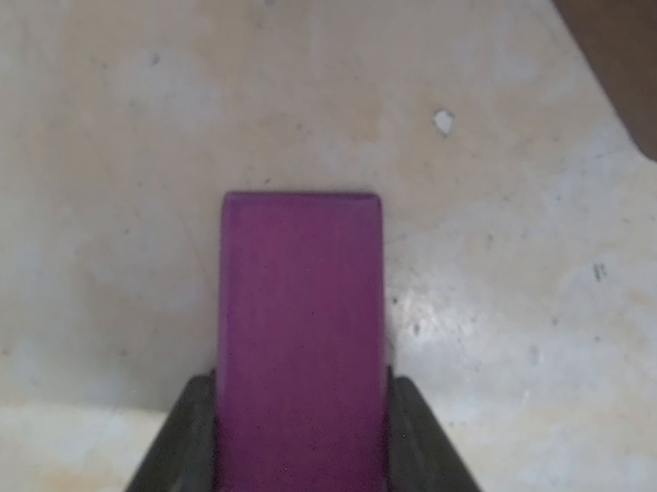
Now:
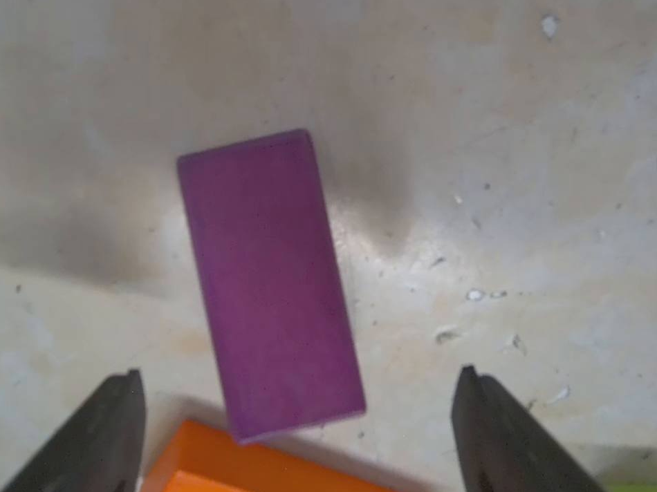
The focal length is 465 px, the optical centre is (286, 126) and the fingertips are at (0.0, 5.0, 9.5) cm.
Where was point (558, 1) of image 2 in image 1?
[450, 94]
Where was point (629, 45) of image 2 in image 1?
[540, 141]
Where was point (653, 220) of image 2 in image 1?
[600, 337]
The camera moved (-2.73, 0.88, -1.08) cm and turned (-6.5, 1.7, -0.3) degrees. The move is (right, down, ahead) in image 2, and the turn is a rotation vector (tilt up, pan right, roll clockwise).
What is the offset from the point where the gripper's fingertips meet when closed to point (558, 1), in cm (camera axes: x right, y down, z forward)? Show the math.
In image 1: (450, 94)
Lens distortion: small
With the camera's turn undone = (450, 94) rotated by (6.5, -1.7, 0.3) degrees = (437, 42)
Shift in x = 437 - 558 = -121 px
Pixels from centre = 437 - 286 = 151 px
Depth = (focal length · move right - pixels from centre · move ahead) / shift = (465 · (-2.73) - 151 · (-1.08)) / (-121) = (-1269.45 - (-163.08)) / (-121) = -1106.37 / (-121) = 9.1 cm
Right of the camera ≈ 5.4 cm
Down from the camera ≈ -2.3 cm
Offset = (right, down, depth) - fingertips = (5.4, -2.3, 9.1) - (0.0, 5.0, 9.5) = (5.4, -7.3, -0.4) cm
Is that point where the fingertips would close? no
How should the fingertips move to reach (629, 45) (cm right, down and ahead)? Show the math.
In image 1: (540, 141)
Lens distortion: small
With the camera's turn undone = (540, 141) rotated by (6.5, -1.7, 0.3) degrees = (523, 90)
Shift in x = 523 - 629 = -106 px
Pixels from centre = 523 - 286 = 237 px
Depth = (focal length · move right - pixels from centre · move ahead) / shift = (465 · (-2.73) - 237 · (-1.08)) / (-106) = (-1269.45 - (-255.96)) / (-106) = -1013.49 / (-106) = 9.6 cm
Right of the camera = (x - centre x) · depth / focal length = (629 - 286) · 9.6 / 465 = 7.1 cm
Down from the camera = (y - centre y) · depth / focal length = (45 - 126) · 9.6 / 465 = -1.7 cm
Offset = (right, down, depth) - fingertips = (7.1, -1.7, 9.6) - (0.0, 5.0, 9.5) = (7.1, -6.7, 0.1) cm
Is that point where the fingertips would close? no
